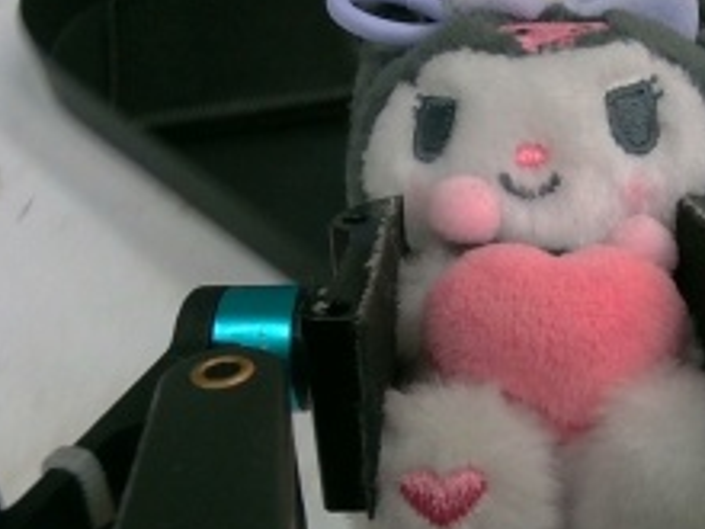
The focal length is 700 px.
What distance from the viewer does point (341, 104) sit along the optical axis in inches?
12.19

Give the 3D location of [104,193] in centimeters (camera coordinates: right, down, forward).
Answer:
(-9.2, -2.6, 28.9)

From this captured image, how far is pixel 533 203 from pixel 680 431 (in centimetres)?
4.4

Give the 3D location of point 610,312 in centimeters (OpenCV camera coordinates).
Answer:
(3.3, 0.6, 8.5)

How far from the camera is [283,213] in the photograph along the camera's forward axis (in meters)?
0.278

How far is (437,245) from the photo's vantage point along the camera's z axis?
0.117m

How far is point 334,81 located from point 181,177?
0.084m

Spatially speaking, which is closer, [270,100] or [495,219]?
[495,219]

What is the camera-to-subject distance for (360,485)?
8.3 centimetres

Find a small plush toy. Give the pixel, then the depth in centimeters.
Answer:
(543, 325), 8.6 centimeters

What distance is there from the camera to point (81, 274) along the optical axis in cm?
26.3

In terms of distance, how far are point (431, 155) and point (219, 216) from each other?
0.157m

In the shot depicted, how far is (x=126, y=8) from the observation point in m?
0.350

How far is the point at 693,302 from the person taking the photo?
0.310ft

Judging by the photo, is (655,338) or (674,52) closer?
(655,338)

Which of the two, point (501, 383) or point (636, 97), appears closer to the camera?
point (501, 383)

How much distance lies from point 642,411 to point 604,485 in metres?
0.010

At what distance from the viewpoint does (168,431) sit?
6.9cm
